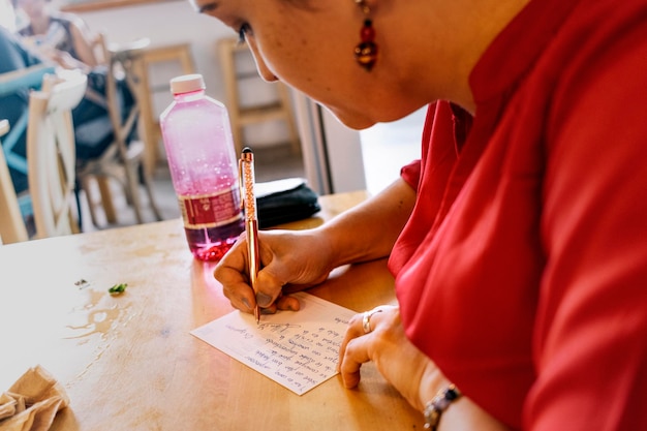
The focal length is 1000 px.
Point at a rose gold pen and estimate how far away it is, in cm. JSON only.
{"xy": [251, 219], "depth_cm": 80.8}
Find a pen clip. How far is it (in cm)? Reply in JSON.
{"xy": [241, 183], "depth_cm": 84.8}
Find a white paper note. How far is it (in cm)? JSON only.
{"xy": [284, 342], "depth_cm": 74.7}
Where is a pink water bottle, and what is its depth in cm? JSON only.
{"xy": [203, 167], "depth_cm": 93.4}
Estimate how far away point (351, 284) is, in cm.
82.1
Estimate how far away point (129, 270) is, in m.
0.903
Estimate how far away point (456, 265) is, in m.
0.588
